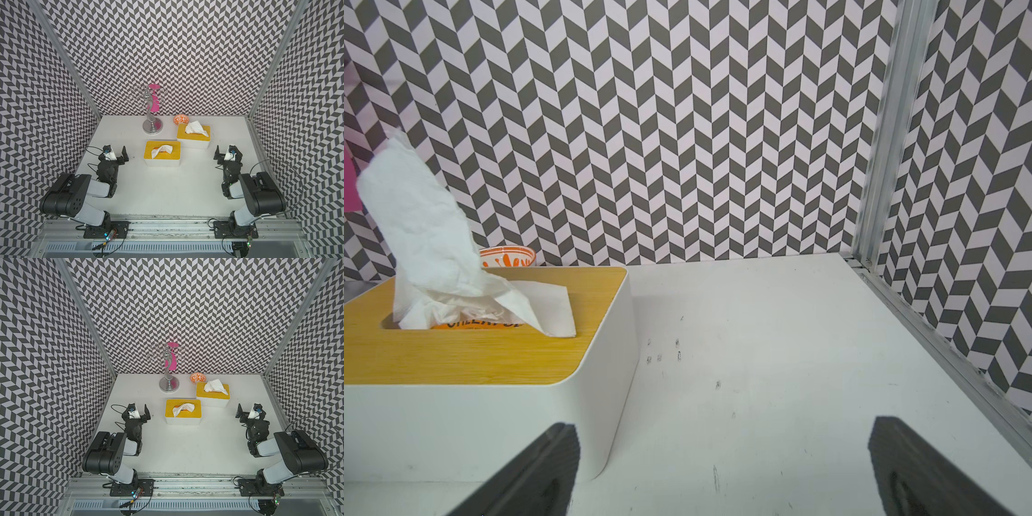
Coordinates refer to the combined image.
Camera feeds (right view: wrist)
Distance and direction, both horizontal and vertical, from the gripper's aim to the tissue paper near (426, 226)? Answer in a sentence.
Answer: Adjust 154 mm left and 26 mm up.
In this picture, how far from the camera is the tissue paper near (426, 226)? Answer in a sentence.
Answer: Its depth is about 168 mm.
